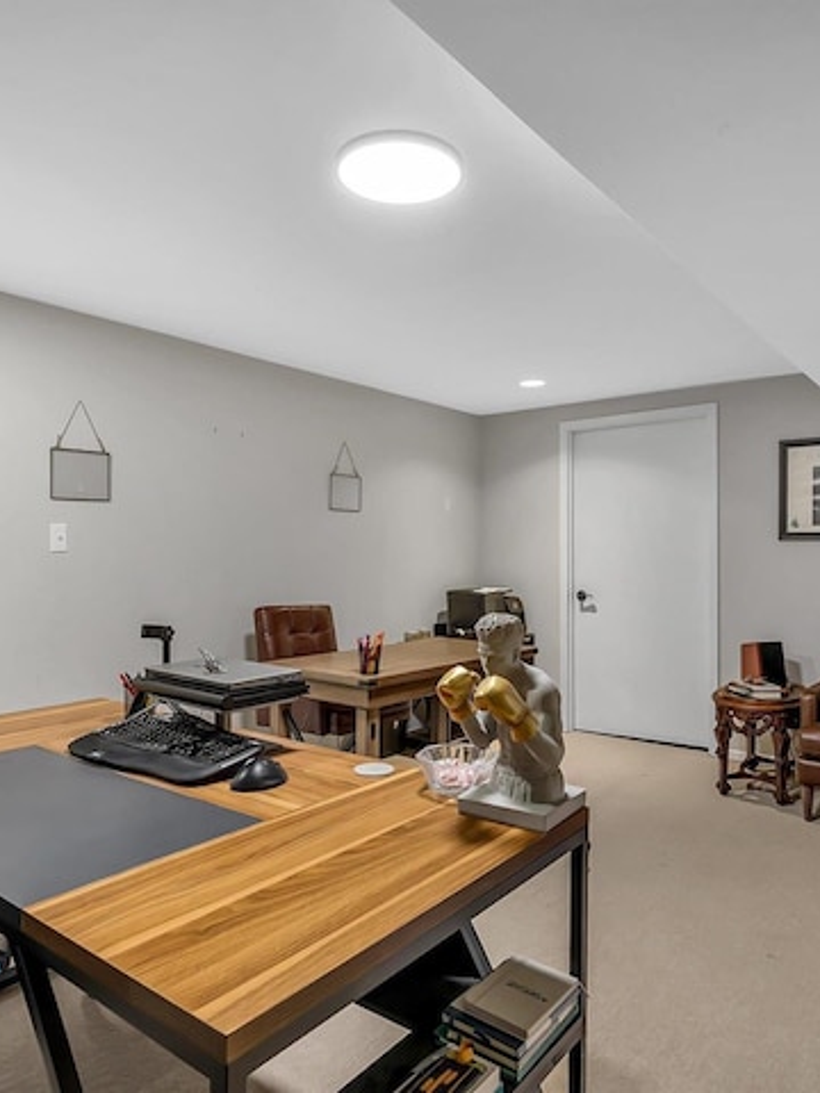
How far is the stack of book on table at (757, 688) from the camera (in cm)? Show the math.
Edge pixels: (726, 686), (788, 692)
True size ≈ 30.8 cm
Apparent size = √((788 - 726)² + (692 - 686)²) = 62 px
Focal length ≈ 760 px
Distance = focal length × true size / apparent size = 760 × 30.8 / 62 = 377.5 cm
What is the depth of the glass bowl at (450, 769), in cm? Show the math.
Edge pixels: (415, 757), (496, 757)
True size ≈ 15.5 cm
Apparent size = 496 - 415 = 81 px
Distance = focal length × true size / apparent size = 760 × 15.5 / 81 = 145.4 cm
